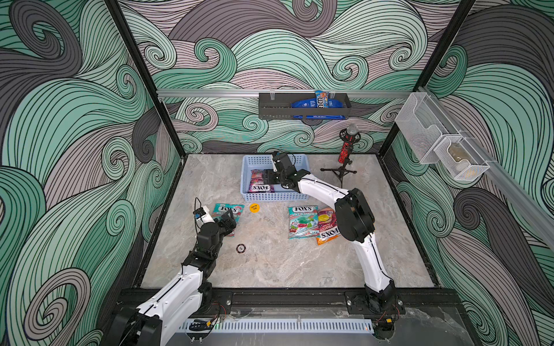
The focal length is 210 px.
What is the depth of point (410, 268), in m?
0.83
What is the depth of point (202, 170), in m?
1.16
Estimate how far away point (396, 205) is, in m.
1.01
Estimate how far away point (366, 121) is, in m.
1.12
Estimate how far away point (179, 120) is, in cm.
110.7
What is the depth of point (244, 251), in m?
0.87
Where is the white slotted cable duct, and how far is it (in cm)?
(187, 326), 70.7 cm
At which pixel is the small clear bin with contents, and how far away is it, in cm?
(455, 153), 68.9 cm
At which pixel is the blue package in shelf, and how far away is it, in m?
(308, 103), 0.949 m
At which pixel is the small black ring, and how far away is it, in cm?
(240, 248), 87.8 cm
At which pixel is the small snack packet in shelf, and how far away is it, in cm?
(322, 97), 92.7 cm
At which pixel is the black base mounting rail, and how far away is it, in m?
(436, 305), 0.749 m
